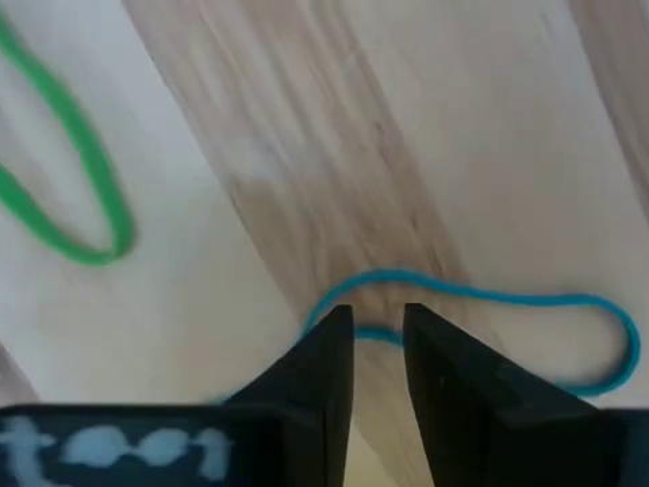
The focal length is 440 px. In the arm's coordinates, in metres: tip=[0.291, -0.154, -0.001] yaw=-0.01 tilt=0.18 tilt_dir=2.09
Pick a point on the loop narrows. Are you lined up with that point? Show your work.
Loop narrows: at (372, 336)
Going straight down, the gripper lands at: (382, 314)
Offset right in the picture ~ -0.003 m
Offset up in the picture ~ -0.006 m
Picture right, in the arm's axes = (cos(yaw), sin(yaw)) = (cos(-0.01), sin(-0.01)) = (1.000, -0.010)
Picture up, in the arm's axes = (-sin(yaw), cos(yaw)) = (0.010, 1.000)
Move = offset right * picture right + offset up * picture up = -0.003 * (1.000, -0.010) + (-0.006) * (0.010, 1.000) = (-0.003, -0.006) m
New position = tip + move = (0.291, -0.154) + (-0.003, -0.006) = (0.288, -0.160) m
Distance to move = sqrt((-0.003)**2 + (-0.006)**2) = 0.007 m
Lined up (within 0.02 m)? 0.007 < 0.02, so yes
